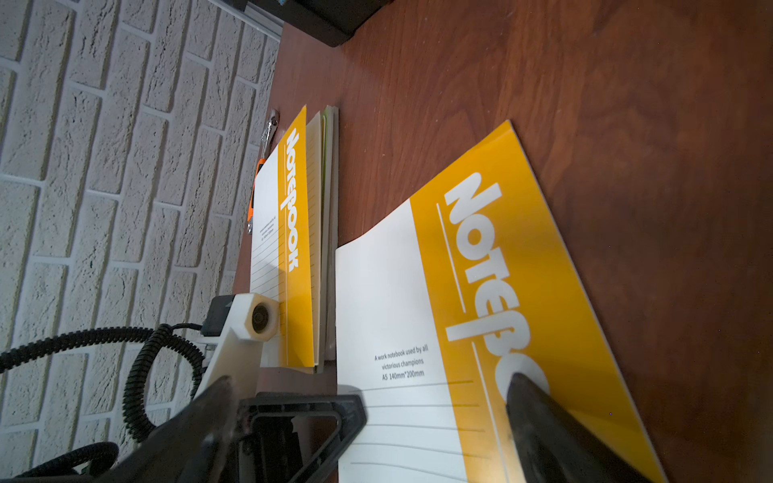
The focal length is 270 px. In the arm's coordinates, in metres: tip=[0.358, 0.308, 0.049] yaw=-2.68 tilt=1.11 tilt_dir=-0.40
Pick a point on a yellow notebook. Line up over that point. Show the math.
Yellow notebook: pixel (463, 306)
Spot straight below the gripper: (449, 378)
Gap right in the picture ≈ 0.010 m
Gap up in the picture ≈ 0.029 m
Picture right, in the arm's axes = (cos(yaw), sin(yaw)) = (cos(-2.68), sin(-2.68)) = (-0.895, -0.445)
Picture up, in the arm's axes = (-sin(yaw), cos(yaw)) = (0.445, -0.895)
Move = gap right × picture right + gap up × picture up = 0.010 × (-0.895, -0.445) + 0.029 × (0.445, -0.895) = (0.004, -0.030) m
Target = tip + move = (0.358, 0.308) + (0.004, -0.030) = (0.362, 0.278) m
Distance to move = √(0.004² + (-0.030)²) = 0.030 m
Lined up already (within 0.02 m)? 0.030 ≥ 0.02, so no
